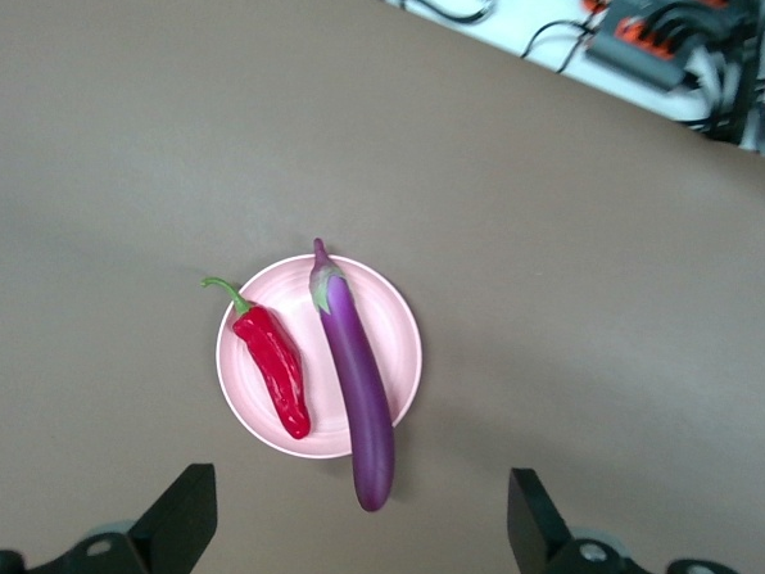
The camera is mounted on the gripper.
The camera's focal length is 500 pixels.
Determine, in the wrist camera frame, whether the TCP must shift up or down to point straight at the pink plate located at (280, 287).
Answer:
up
Please estimate how far the eggplant lies ahead of the gripper tips along its pointing axis. Use millimeters. A rough figure will do.
Answer:
287 millimeters
Estimate how far the red chili pepper sits to the left or right of the gripper tips. Use millimeters. A rough figure will do.
Answer:
103 millimeters to the left
The red chili pepper — how far ahead of the fingertips along the approach axis? Use millimeters. A rough figure will do.
Answer:
308 millimeters
Is the gripper more to the left than the pink plate is? (Y/N)
Answer:
N
